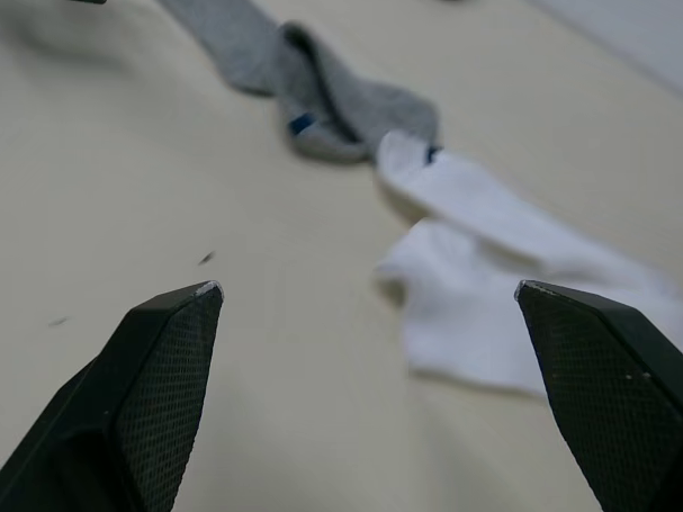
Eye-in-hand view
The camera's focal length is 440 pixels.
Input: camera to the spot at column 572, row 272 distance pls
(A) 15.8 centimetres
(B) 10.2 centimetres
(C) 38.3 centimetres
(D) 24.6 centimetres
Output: D
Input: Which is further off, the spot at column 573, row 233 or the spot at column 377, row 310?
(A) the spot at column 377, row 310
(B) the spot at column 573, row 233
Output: B
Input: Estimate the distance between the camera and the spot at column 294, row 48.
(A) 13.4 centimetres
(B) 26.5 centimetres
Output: B
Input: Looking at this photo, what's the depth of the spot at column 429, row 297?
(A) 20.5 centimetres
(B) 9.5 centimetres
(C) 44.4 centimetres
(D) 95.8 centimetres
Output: A
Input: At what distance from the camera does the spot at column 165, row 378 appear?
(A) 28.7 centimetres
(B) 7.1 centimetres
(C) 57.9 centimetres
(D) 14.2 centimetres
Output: B
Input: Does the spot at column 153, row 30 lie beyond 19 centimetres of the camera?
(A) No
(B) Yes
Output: B
